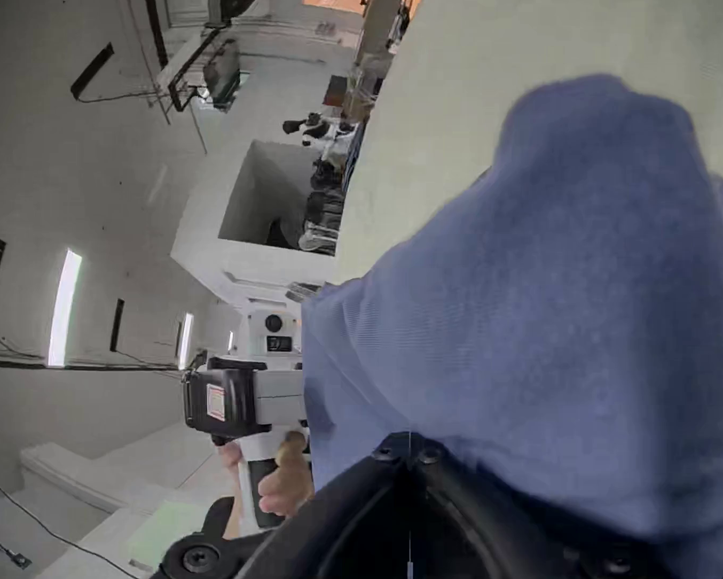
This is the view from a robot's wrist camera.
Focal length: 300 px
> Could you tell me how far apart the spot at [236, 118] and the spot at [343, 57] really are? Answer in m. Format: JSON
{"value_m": 2.327}
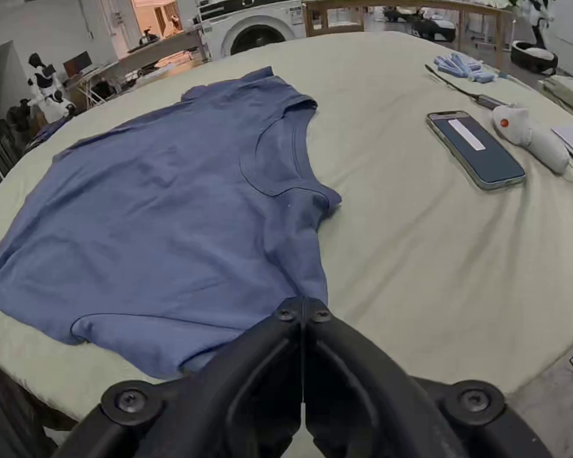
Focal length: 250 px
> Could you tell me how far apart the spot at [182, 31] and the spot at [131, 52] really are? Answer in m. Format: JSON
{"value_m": 0.439}
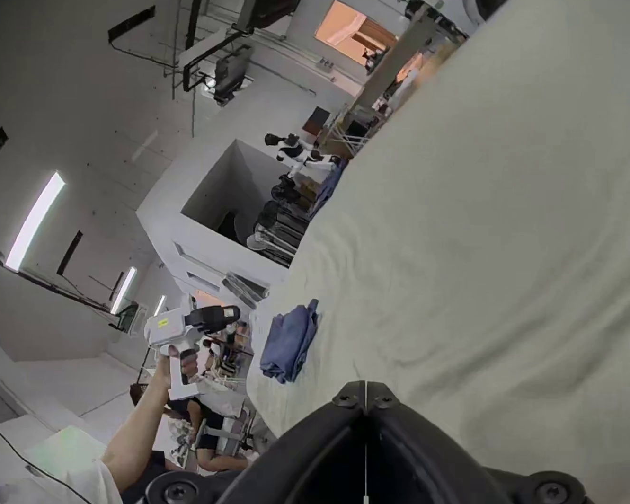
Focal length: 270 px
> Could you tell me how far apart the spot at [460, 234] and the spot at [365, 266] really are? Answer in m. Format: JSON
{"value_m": 0.215}
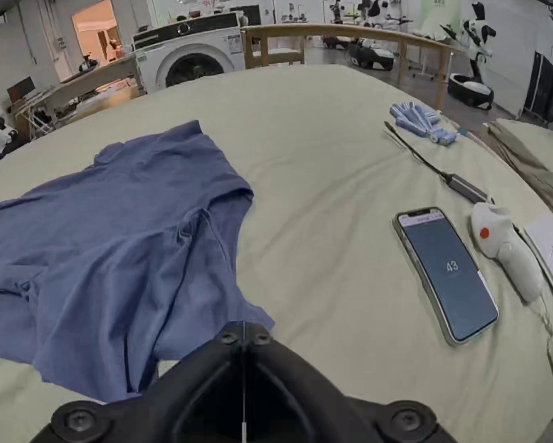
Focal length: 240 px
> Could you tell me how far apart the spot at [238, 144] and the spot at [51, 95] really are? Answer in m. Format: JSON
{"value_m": 1.495}
